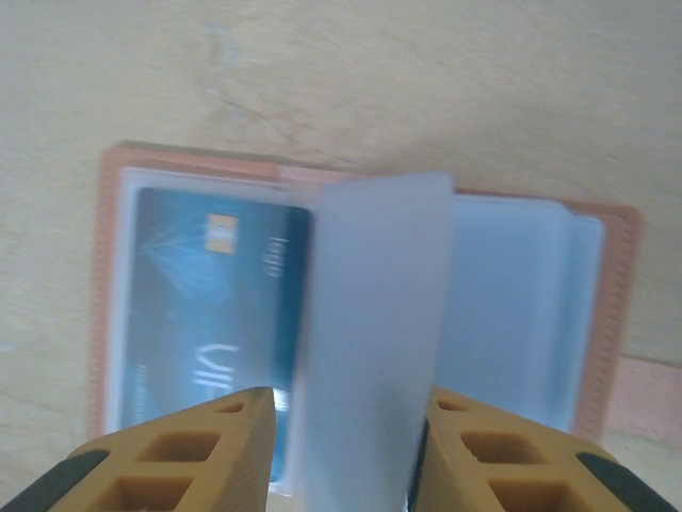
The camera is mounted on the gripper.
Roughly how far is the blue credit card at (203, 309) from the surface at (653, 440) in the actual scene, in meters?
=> 0.136 m.
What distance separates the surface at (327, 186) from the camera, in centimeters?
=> 12.3 cm.
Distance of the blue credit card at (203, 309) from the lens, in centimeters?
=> 12.8 cm.
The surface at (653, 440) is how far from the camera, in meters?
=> 0.118 m.
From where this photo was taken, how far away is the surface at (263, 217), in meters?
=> 0.123 m.
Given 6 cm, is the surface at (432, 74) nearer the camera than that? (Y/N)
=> N.
